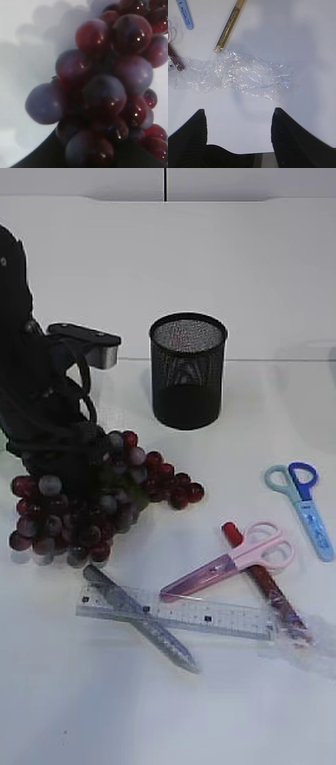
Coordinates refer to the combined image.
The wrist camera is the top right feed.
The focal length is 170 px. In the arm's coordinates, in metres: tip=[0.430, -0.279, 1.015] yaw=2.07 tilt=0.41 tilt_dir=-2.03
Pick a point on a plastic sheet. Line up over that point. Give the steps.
Plastic sheet: pixel (232, 75)
Going straight down, the gripper lands at: (263, 79)
Gap right in the picture ≈ -0.064 m
Gap up in the picture ≈ 0.008 m
Picture right, in the arm's axes = (cos(yaw), sin(yaw)) = (cos(2.07), sin(2.07)) = (-0.479, 0.878)
Picture up, in the arm's axes = (-sin(yaw), cos(yaw)) = (-0.878, -0.479)
Move = gap right × picture right + gap up × picture up = -0.064 × (-0.479, 0.878) + 0.008 × (-0.878, -0.479) = (0.024, -0.060) m
Goal = tip + move = (0.430, -0.279) + (0.024, -0.060) = (0.454, -0.339) m
Length of the move = √(0.024² + (-0.060)²) = 0.065 m
Lined up already (within 0.02 m)? 0.065 ≥ 0.02, so no
